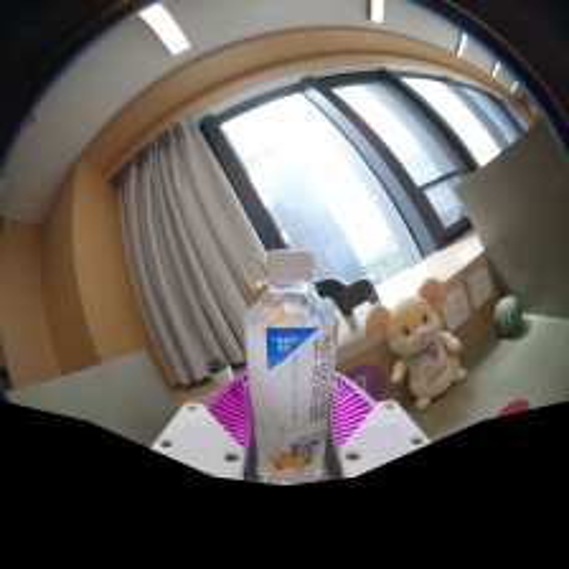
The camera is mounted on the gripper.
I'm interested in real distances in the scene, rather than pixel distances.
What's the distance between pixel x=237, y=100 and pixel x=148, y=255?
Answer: about 1.150 metres
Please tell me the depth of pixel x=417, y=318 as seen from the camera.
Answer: about 0.365 metres
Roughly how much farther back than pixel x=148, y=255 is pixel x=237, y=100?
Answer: about 0.221 metres
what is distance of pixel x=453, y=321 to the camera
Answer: about 0.429 metres
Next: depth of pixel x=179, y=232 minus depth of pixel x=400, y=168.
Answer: about -0.130 metres
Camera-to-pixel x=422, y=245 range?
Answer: about 1.026 metres
